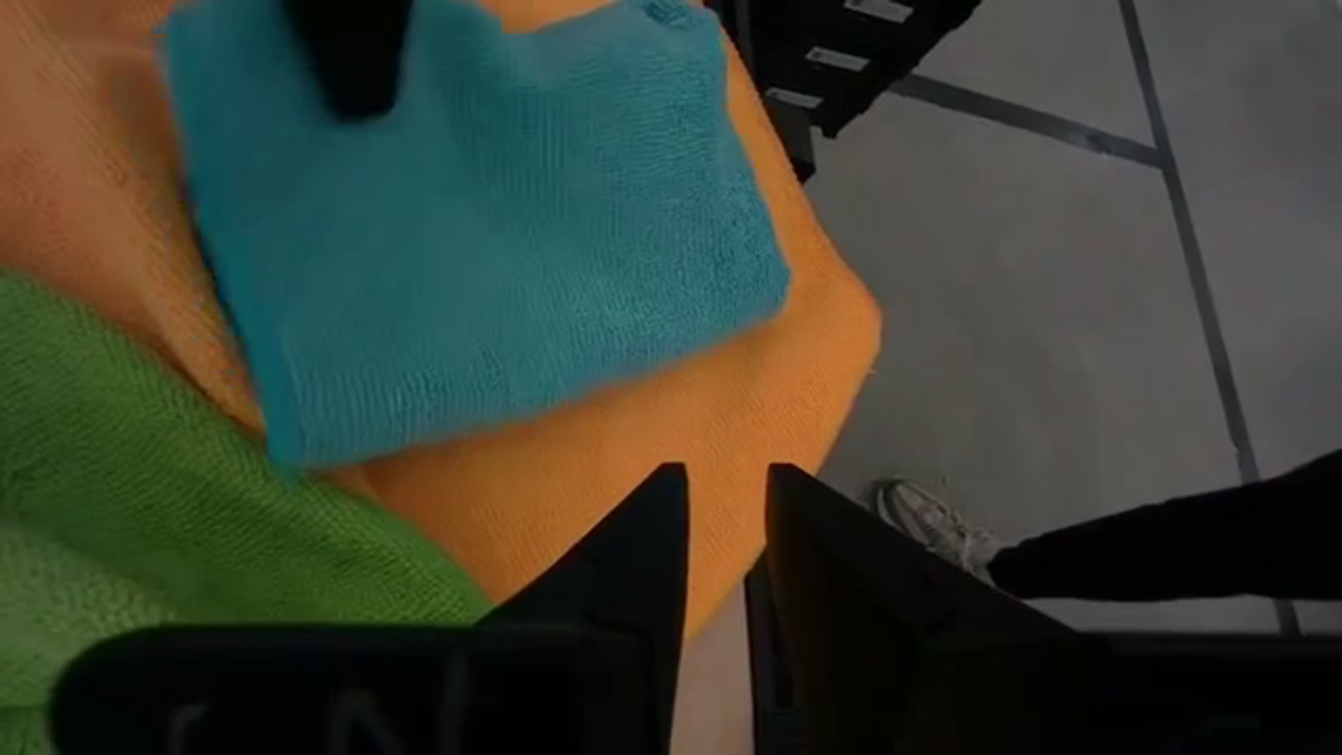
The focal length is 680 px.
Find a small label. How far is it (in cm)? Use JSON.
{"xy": [827, 55], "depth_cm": 45.4}
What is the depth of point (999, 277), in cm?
148.1
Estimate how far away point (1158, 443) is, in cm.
154.2
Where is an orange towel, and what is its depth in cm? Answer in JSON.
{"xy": [506, 491], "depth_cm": 19.2}
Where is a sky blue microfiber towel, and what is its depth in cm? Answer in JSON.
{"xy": [483, 250], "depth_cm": 17.8}
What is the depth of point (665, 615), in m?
0.071
